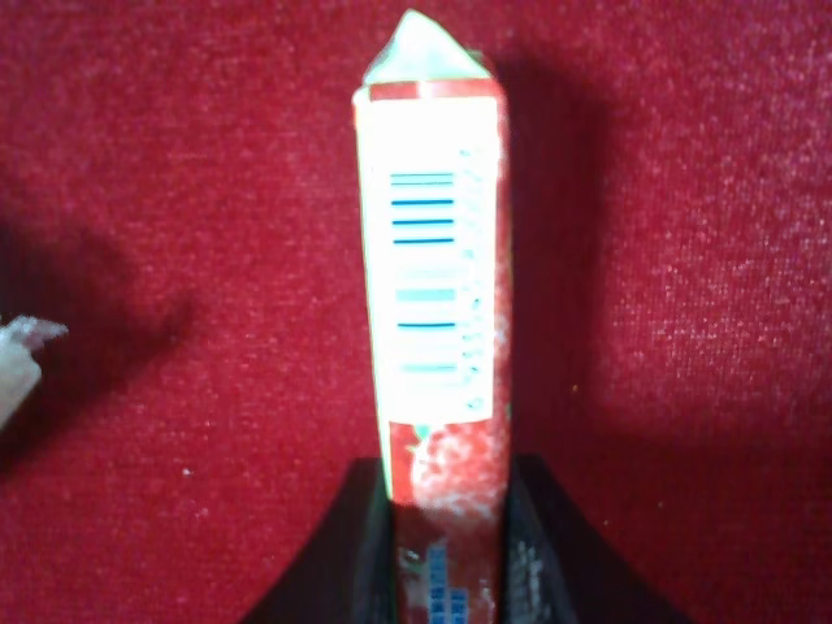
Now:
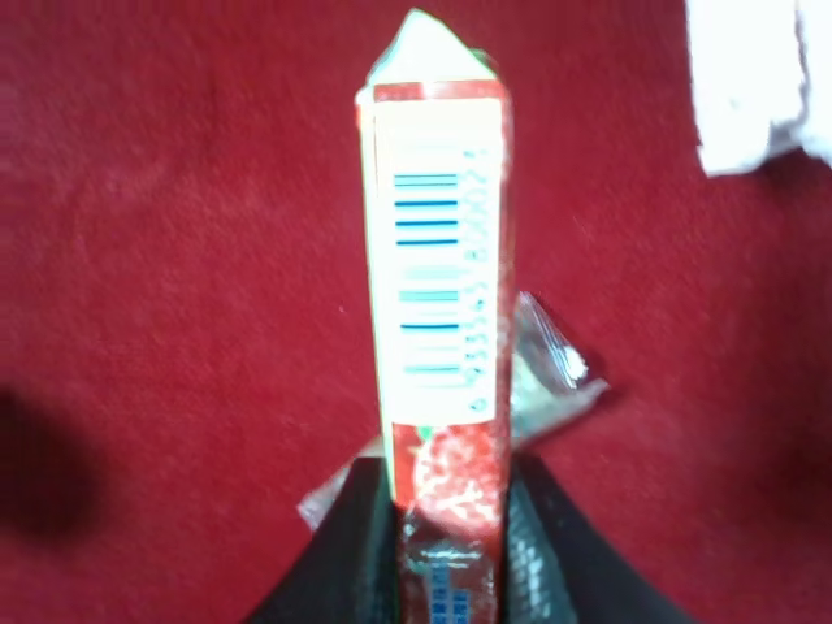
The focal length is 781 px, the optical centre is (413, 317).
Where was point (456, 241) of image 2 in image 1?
moved
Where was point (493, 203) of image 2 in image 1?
moved
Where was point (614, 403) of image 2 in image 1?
[172, 353]
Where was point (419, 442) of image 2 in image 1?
moved
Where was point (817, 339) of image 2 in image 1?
[609, 137]
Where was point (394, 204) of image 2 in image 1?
moved
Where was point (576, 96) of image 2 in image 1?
out of view
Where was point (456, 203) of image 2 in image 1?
moved
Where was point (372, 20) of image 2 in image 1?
out of view
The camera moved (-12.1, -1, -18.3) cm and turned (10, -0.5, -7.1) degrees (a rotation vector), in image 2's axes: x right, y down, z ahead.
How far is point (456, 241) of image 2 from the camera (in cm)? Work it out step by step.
In image 1: it moved, so can't triangulate
Estimated depth ≈ 8.4 cm
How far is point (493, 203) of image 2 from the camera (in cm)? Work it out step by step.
In image 1: it moved, so can't triangulate
Estimated depth ≈ 8.2 cm
